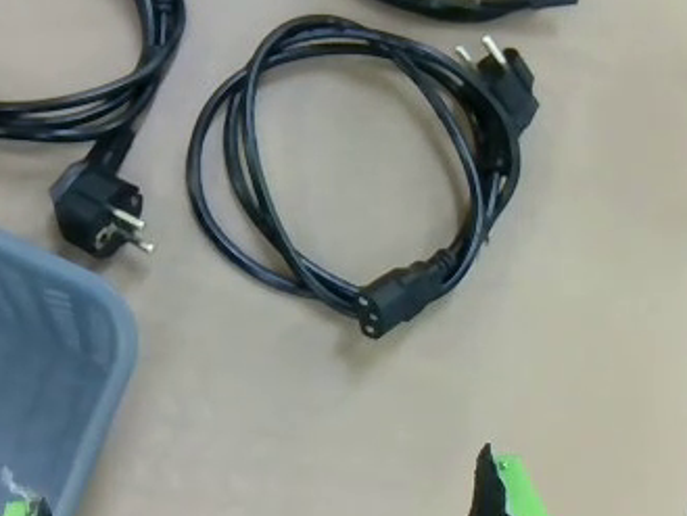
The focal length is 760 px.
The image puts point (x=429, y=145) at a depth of forty centimetres.
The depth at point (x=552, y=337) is thirty-nine centimetres.
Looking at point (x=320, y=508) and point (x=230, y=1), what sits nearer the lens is point (x=320, y=508).
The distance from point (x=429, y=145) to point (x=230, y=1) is thirteen centimetres.
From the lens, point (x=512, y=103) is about thirty-nine centimetres away.
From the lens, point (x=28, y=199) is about thirty-four centimetres away.
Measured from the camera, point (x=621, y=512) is thirty-eight centimetres away.
